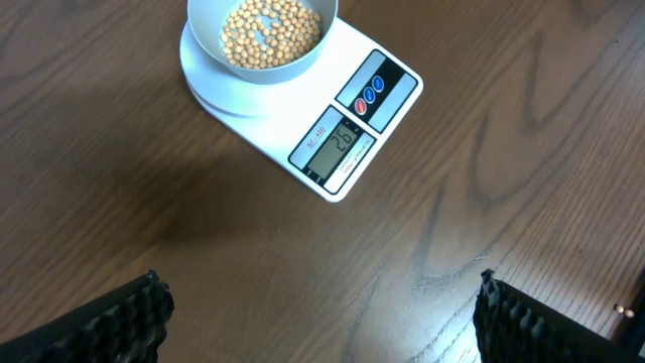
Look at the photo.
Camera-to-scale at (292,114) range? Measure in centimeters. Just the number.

30.1

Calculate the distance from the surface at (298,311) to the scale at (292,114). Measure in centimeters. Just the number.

17.7

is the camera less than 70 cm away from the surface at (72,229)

yep

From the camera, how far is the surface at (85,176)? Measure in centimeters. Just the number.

31.5

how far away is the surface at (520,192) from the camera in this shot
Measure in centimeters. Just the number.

31.2

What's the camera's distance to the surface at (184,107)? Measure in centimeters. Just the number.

32.9

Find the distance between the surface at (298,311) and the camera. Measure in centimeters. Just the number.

29.0

